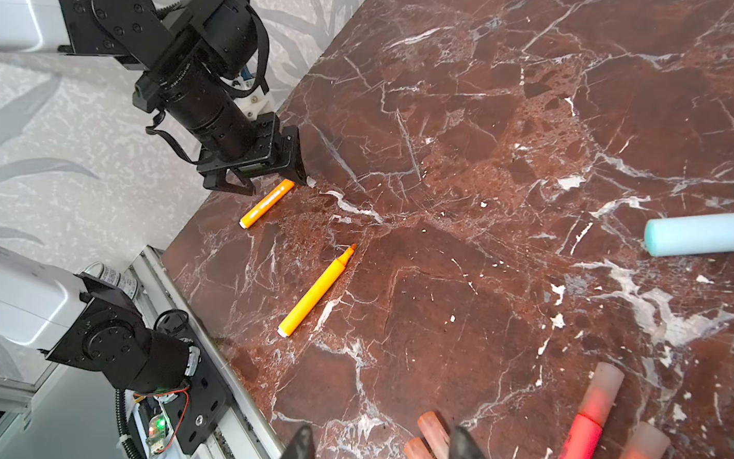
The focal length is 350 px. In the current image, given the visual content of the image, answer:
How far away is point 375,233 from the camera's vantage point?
1.318 ft

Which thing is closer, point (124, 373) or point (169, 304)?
point (124, 373)

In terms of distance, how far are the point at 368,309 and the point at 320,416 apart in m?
0.103

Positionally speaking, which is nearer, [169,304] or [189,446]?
[189,446]

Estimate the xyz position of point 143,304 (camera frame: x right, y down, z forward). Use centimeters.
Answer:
(-36.3, 11.5, 57.4)

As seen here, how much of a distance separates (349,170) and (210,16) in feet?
0.720

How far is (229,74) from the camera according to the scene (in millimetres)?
367

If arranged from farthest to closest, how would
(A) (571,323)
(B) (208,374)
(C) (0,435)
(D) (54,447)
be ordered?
(C) (0,435) > (D) (54,447) > (B) (208,374) > (A) (571,323)

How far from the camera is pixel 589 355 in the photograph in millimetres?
242

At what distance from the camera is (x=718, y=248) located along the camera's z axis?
0.736 feet

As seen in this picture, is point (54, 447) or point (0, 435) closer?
point (54, 447)

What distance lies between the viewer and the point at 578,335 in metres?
0.252

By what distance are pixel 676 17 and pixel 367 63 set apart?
408mm

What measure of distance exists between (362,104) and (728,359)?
0.486 metres

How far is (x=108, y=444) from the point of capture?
1.453ft

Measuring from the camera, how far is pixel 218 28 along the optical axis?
13.74 inches

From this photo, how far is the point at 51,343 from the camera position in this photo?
314mm

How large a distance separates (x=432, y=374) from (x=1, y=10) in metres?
0.399

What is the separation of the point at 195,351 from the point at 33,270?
17.8cm

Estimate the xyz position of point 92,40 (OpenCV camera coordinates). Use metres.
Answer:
(-0.214, -0.138, 0.284)

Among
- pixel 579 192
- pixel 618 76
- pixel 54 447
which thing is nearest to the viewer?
pixel 579 192

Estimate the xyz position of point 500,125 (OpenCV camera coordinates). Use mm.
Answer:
(150, -109, 391)

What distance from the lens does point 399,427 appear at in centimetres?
28.1
